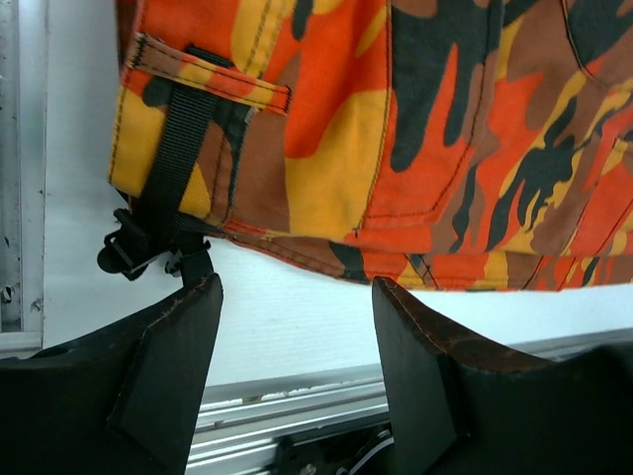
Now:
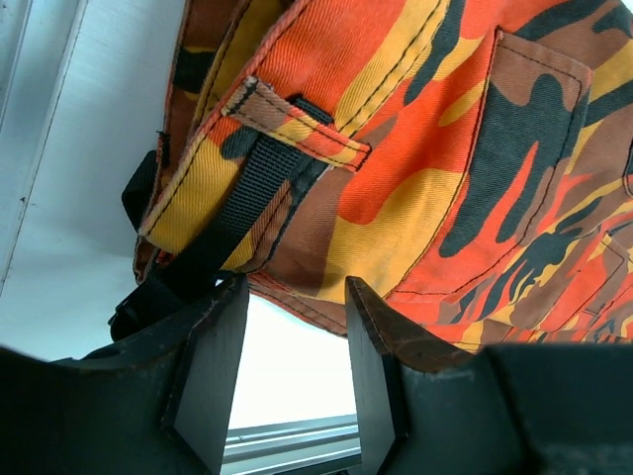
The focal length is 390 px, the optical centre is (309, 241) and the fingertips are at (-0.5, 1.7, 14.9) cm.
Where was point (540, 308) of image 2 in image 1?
[562, 230]
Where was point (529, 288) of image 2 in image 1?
[543, 211]
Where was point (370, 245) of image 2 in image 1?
[321, 173]
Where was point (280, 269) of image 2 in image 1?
[246, 213]
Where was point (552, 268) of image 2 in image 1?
[563, 186]
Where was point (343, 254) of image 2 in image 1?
[300, 188]
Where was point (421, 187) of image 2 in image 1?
[351, 111]
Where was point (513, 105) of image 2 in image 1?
[420, 18]
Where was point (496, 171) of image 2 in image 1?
[420, 81]
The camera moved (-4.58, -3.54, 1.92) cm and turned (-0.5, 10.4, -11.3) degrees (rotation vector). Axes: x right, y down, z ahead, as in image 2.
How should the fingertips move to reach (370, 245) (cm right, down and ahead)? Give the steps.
Match in image 1: (321, 173)
Lens distortion: small
Without the rotation = (321, 173) rotated by (0.5, -10.4, 11.3) degrees = (264, 166)
Shift in x = 264 - 370 = -106 px
Pixels from centre = 264 - 309 = -45 px
Depth = (focal length * move right - pixels from centre * move ahead) / shift = (390 * (-4.58) - (-45) * 1.92) / (-106) = (-1786.2 - (-86.4)) / (-106) = -1699.8 / (-106) = 16.0 cm
Right of the camera = (x - centre x) * depth / focal length = (370 - 309) * 16.0 / 390 = 2.5 cm
Down from the camera = (y - centre y) * depth / focal length = (245 - 241) * 16.0 / 390 = 0.2 cm
From the fingertips = (right, down, depth) - fingertips = (2.5, 0.2, 16.0) - (-0.5, 1.7, 14.9) = (3.0, -1.5, 1.1) cm
If I closed now, would that point be between the fingertips? no
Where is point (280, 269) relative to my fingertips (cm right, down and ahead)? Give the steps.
Match in image 1: (246, 213)
Lens distortion: small
Without the rotation = (246, 213) rotated by (0.5, -10.4, 11.3) degrees = (178, 189)
Shift in x = 178 - 280 = -102 px
Pixels from centre = 178 - 309 = -131 px
Depth = (focal length * move right - pixels from centre * move ahead) / shift = (390 * (-4.58) - (-131) * 1.92) / (-102) = (-1786.2 - (-251.52)) / (-102) = -1534.68 / (-102) = 15.0 cm
Right of the camera = (x - centre x) * depth / focal length = (280 - 309) * 15.0 / 390 = -1.1 cm
Down from the camera = (y - centre y) * depth / focal length = (269 - 241) * 15.0 / 390 = 1.1 cm
From the fingertips = (right, down, depth) - fingertips = (-1.1, 1.1, 15.0) - (-0.5, 1.7, 14.9) = (-0.6, -0.6, 0.1) cm
If I closed now, would that point be between the fingertips? maybe
